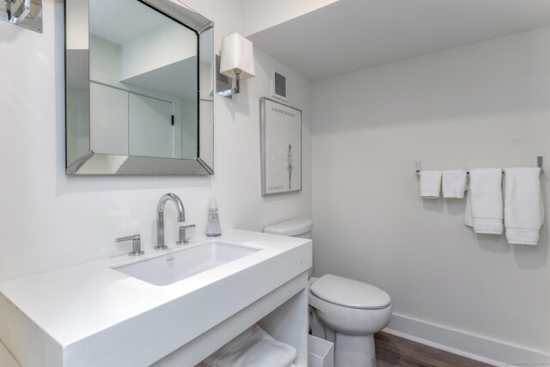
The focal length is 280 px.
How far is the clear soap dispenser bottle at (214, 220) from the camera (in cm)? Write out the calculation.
Endpoints: (213, 198), (213, 236)
Real span ≈ 19.4 cm
Span in pixels = 236 − 198 = 38 px
Depth = focal length × real span / span in pixels = 280 × 19.4 / 38 = 142.9 cm
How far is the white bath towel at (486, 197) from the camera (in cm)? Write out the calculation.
Endpoints: (485, 168), (487, 234)
Real span ≈ 38.2 cm
Span in pixels = √((487 − 485)² + (234 − 168)²) = 66 px
Depth = focal length × real span / span in pixels = 280 × 38.2 / 66 = 162.1 cm
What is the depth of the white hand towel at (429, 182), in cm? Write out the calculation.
Endpoints: (430, 170), (430, 198)
Real span ≈ 18.2 cm
Span in pixels = 198 − 170 = 28 px
Depth = focal length × real span / span in pixels = 280 × 18.2 / 28 = 182.0 cm
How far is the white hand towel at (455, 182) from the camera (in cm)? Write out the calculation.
Endpoints: (454, 169), (454, 198)
Real span ≈ 17.8 cm
Span in pixels = 198 − 169 = 29 px
Depth = focal length × real span / span in pixels = 280 × 17.8 / 29 = 171.9 cm
